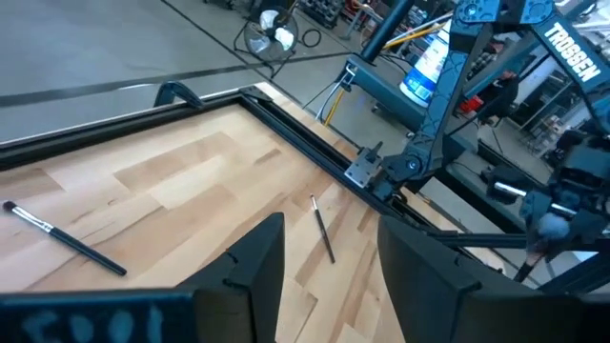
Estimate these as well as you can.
Input: Which has the larger depth value, pixel column 19, row 34 or pixel column 2, row 125?
Output: pixel column 19, row 34
Input: depth from camera for pixel column 127, row 47
No need to be exact.
Output: 2.2 m
Input: Depth to pixel column 22, row 246, please. No need to be exact.
Output: 0.3 m
